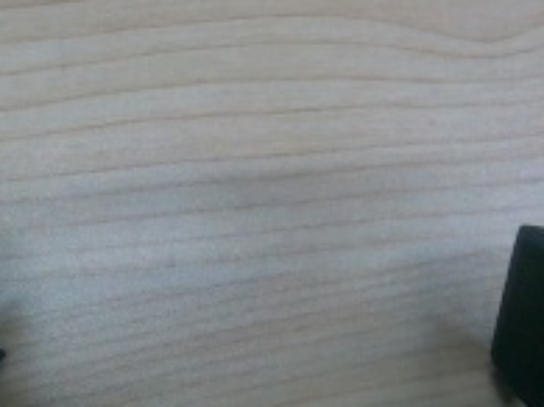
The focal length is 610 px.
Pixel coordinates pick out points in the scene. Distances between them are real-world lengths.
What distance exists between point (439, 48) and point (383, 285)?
0.06 m

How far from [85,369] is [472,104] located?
93 mm

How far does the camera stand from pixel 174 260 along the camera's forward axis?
0.349ft

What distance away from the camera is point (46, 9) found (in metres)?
0.13

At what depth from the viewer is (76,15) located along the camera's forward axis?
131 mm

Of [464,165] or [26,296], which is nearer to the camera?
[26,296]

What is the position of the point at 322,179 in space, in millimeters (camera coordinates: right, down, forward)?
(9, -4, 118)

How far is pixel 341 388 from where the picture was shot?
0.10 m

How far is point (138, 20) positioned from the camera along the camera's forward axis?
0.13m

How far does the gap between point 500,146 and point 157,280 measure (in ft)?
0.24

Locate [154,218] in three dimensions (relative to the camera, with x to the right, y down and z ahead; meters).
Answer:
(-0.022, 0.003, 0.110)

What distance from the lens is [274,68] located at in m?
0.13

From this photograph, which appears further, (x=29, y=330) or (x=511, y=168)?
(x=511, y=168)

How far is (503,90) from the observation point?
135 millimetres

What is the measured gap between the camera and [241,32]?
134 mm

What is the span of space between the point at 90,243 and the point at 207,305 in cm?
2.4

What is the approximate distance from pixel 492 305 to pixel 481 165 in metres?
0.03

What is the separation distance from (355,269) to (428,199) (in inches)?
0.82

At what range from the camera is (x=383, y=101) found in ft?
0.42

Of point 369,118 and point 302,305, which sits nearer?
point 302,305

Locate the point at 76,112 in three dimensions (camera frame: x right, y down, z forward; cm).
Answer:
(-3.9, -1.8, 11.9)
